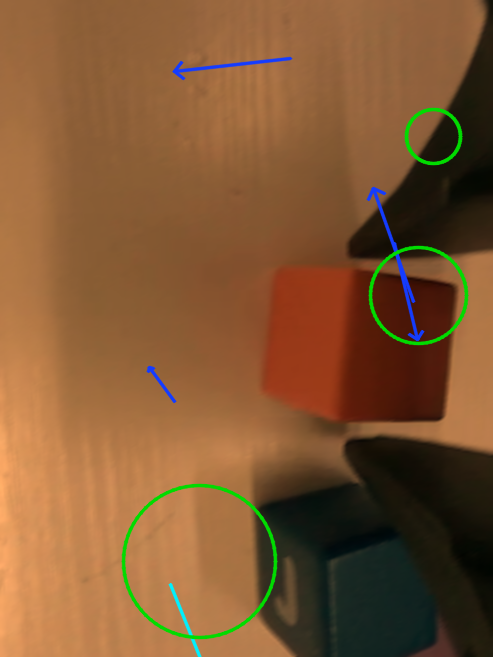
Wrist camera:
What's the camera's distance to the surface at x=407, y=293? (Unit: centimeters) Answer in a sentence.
Its depth is about 12.1 centimetres.
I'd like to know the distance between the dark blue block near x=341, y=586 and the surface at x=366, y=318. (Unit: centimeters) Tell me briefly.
Looks like 5.2 centimetres.
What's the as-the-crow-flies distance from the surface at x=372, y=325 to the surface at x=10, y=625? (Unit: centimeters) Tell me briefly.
9.0 centimetres or so.
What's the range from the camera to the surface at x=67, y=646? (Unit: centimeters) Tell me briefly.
12.7 centimetres from the camera.
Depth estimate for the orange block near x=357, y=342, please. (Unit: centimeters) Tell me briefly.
11.7 centimetres.
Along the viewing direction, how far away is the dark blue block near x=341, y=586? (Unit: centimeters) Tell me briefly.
Roughly 12.0 centimetres from the viewpoint.
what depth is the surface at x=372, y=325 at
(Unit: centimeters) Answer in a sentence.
The surface at x=372, y=325 sits about 11.8 centimetres away.
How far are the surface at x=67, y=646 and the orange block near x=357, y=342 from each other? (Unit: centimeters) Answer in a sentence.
My estimate is 8.4 centimetres.
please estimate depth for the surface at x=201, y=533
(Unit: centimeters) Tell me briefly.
13.9 centimetres from the camera.
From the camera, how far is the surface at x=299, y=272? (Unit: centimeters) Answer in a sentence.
The depth is 13.1 centimetres.
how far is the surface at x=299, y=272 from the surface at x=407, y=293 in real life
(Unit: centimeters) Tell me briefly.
About 2.3 centimetres apart.
